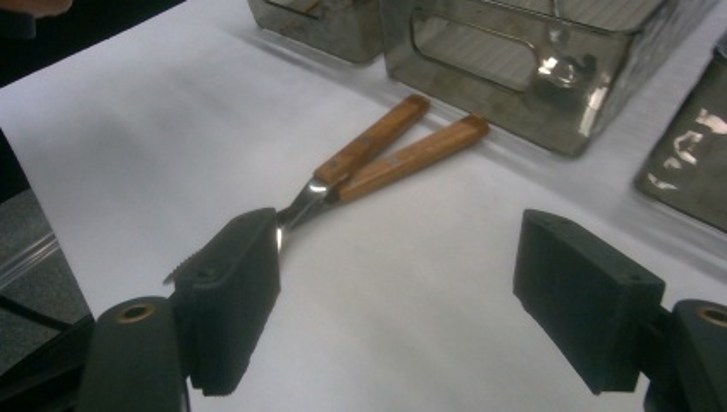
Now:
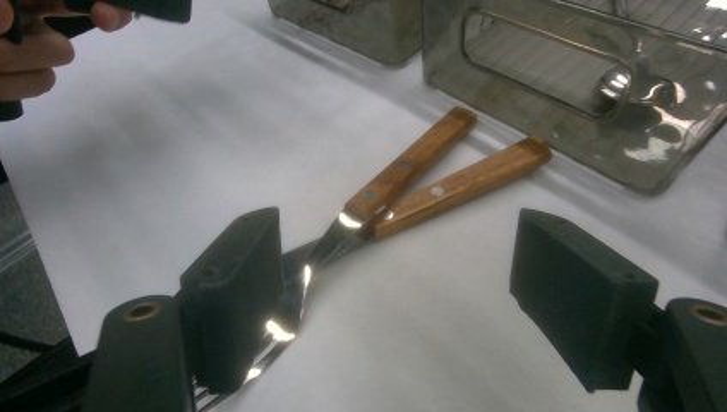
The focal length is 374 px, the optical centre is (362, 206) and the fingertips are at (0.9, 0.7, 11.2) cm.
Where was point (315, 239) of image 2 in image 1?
[288, 207]
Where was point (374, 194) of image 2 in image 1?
[338, 164]
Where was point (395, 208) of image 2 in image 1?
[357, 176]
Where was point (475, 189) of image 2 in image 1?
[425, 158]
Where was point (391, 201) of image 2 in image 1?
[353, 170]
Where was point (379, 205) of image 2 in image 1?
[342, 172]
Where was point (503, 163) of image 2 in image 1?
[448, 136]
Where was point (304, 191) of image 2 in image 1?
[281, 169]
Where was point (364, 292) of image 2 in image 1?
[331, 251]
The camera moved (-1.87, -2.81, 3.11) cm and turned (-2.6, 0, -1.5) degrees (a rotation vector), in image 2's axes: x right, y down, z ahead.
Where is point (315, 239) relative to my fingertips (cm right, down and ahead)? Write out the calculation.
Same point in image 1: (288, 207)
Lens distortion: small
Without the rotation = (288, 207) rotated by (2.6, 0, 1.5) degrees = (288, 188)
Disparity in y = 188 - 239 = -51 px
Pixels from centre = 188 - 206 = -18 px
Depth = (focal length * move down - pixels from centre * move ahead) / disparity = (374 * (-2.81) - (-18) * 3.11) / (-51) = (-1050.94 - (-55.98)) / (-51) = -994.96 / (-51) = 19.5 cm
Right of the camera = (x - centre x) * depth / focal length = (315 - 362) * 19.5 / 374 = -2.5 cm
Down from the camera = (y - centre y) * depth / focal length = (239 - 206) * 19.5 / 374 = 1.7 cm
From the fingertips = (right, down, depth) - fingertips = (-2.5, 1.7, 19.5) - (0.9, 0.7, 11.2) = (-3.4, 1.0, 8.3) cm
Between the fingers? no
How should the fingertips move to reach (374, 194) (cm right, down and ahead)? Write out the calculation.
Same point in image 1: (338, 164)
Lens distortion: small
Without the rotation = (338, 164) rotated by (2.6, 0, 1.5) degrees = (339, 146)
Disparity in y = 146 - 194 = -48 px
Pixels from centre = 146 - 206 = -60 px
Depth = (focal length * move down - pixels from centre * move ahead) / disparity = (374 * (-2.81) - (-60) * 3.11) / (-48) = (-1050.94 - (-186.6)) / (-48) = -864.34 / (-48) = 18.0 cm
Right of the camera = (x - centre x) * depth / focal length = (374 - 362) * 18.0 / 374 = 0.6 cm
Down from the camera = (y - centre y) * depth / focal length = (194 - 206) * 18.0 / 374 = -0.6 cm
From the fingertips = (right, down, depth) - fingertips = (0.6, -0.6, 18.0) - (0.9, 0.7, 11.2) = (-0.3, -1.3, 6.8) cm
Between the fingers? no
